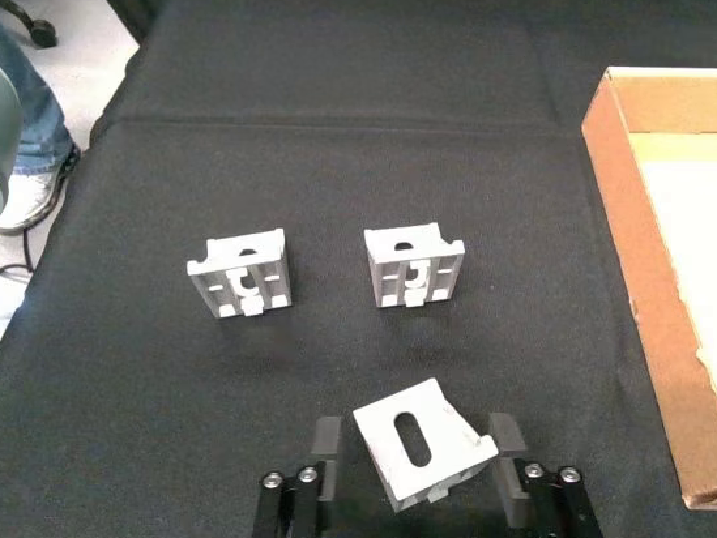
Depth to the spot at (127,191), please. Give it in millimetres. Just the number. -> 266
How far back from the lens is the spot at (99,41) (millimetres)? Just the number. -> 1414
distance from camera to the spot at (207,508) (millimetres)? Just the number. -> 190
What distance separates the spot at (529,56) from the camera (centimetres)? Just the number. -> 31.8
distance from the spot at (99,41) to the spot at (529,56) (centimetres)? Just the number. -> 145.5
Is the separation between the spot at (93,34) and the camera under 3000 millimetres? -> yes
